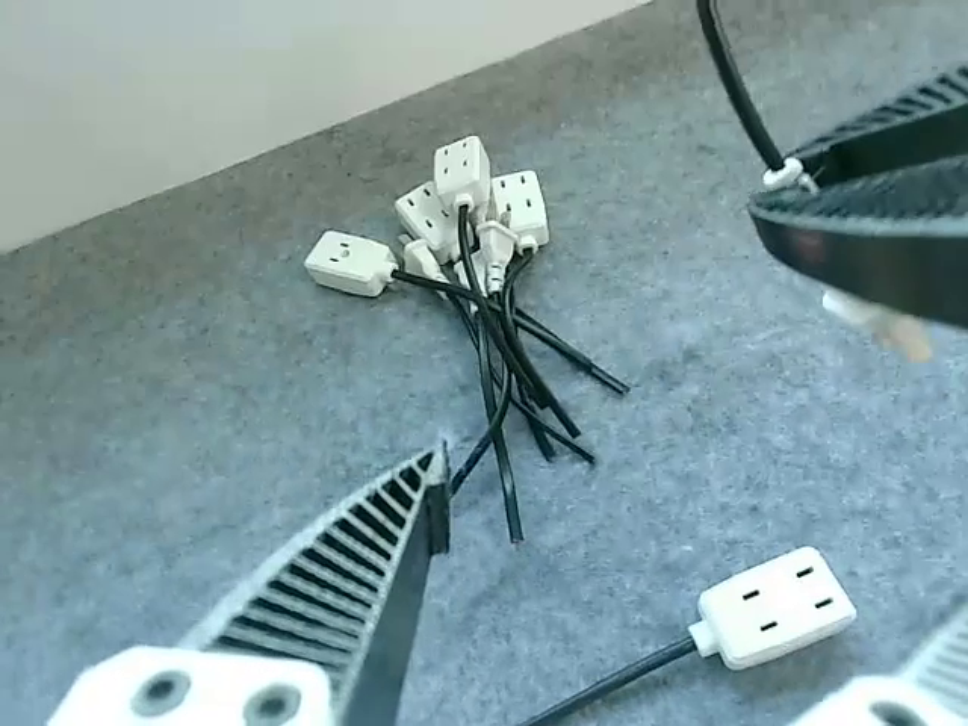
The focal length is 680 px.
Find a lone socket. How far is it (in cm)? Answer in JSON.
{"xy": [775, 607], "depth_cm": 24.9}
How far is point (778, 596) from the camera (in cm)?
25.1
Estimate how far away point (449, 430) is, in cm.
33.9
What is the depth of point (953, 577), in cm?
25.8
